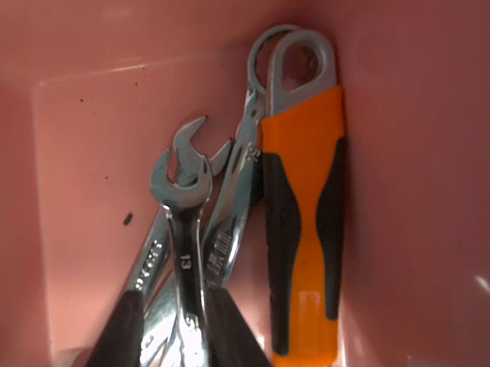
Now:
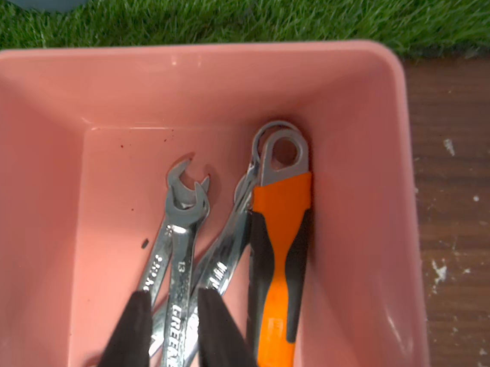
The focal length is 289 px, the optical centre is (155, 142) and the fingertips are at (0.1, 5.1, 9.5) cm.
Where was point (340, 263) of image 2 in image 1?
[396, 204]
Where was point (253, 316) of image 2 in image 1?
[278, 290]
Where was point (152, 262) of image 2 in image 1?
[147, 251]
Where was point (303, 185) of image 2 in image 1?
[330, 105]
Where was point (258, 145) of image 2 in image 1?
[257, 62]
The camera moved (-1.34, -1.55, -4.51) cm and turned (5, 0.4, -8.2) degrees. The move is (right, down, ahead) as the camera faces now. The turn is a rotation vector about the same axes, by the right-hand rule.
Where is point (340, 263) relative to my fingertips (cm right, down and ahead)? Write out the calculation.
Match in image 1: (396, 204)
Lens distortion: small
Without the rotation = (396, 204) rotated by (-5, -0.4, 8.2) degrees = (386, 265)
Parallax in x = 386 - 340 = 46 px
Pixels from centre = 386 - 155 = 231 px
Depth = (focal length * move right - pixels from centre * move ahead) / parallax = (289 * (-1.34) - 231 * (-4.51)) / 46 = (-387.26 - (-1041.81)) / 46 = 654.55 / 46 = 14.2 cm
Right of the camera ~ 9.1 cm
Down from the camera ~ 5.6 cm
Offset = (right, down, depth) - fingertips = (9.1, 5.6, 14.2) - (0.1, 5.1, 9.5) = (9.0, 0.5, 4.7) cm
If I closed now, would that point be between the fingertips? no
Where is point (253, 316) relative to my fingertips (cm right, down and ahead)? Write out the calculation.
Match in image 1: (278, 290)
Lens distortion: small, but non-square pixels can throw off triangulation
Estimated depth ~ 15.4 cm
Right of the camera ~ 5.2 cm
Down from the camera ~ 8.7 cm
Offset = (right, down, depth) - fingertips = (5.2, 8.7, 15.4) - (0.1, 5.1, 9.5) = (5.1, 3.6, 5.9) cm
If I closed now, would that point be between the fingertips? no
